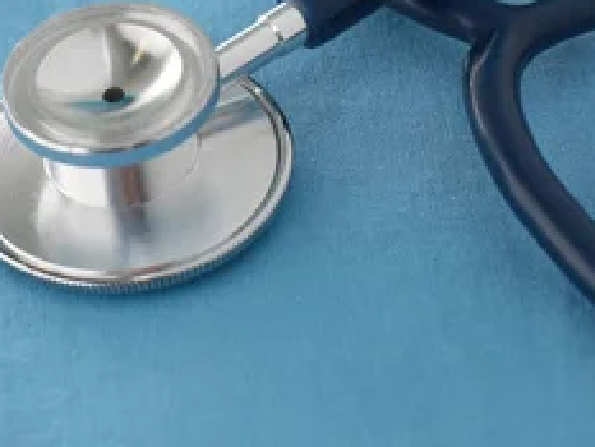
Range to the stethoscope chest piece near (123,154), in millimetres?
398 millimetres
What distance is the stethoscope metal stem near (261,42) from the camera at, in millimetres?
417 millimetres
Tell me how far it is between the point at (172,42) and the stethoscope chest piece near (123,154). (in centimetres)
2.4 centimetres
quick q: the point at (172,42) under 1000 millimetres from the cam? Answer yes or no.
Yes
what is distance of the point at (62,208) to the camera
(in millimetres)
417 millimetres
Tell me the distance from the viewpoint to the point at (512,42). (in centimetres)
42.0 centimetres
